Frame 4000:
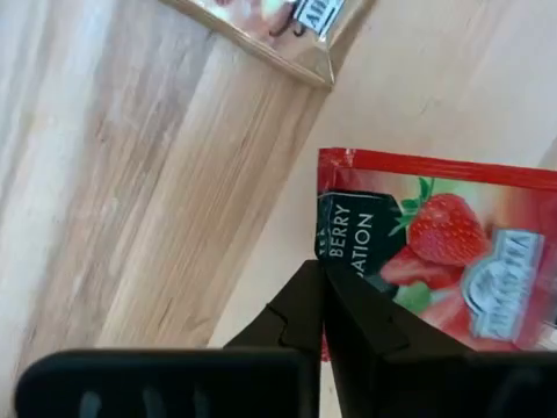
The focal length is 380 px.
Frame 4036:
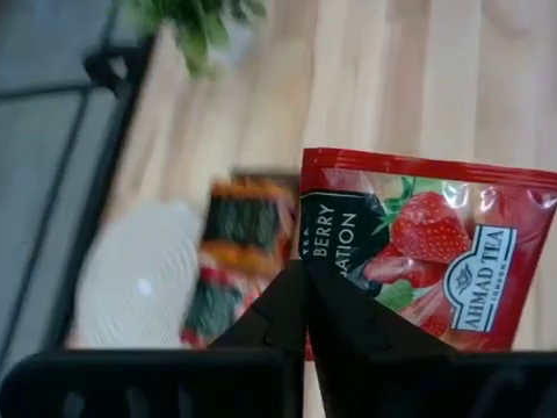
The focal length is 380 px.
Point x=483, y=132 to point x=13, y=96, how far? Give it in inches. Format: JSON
{"estimate_in": 109.4}
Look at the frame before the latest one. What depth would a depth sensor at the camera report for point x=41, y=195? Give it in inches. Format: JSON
{"estimate_in": 5.6}
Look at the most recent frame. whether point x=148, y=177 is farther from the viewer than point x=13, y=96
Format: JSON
{"estimate": false}
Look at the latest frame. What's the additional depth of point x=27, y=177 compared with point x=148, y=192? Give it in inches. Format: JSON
{"estimate_in": 62.0}
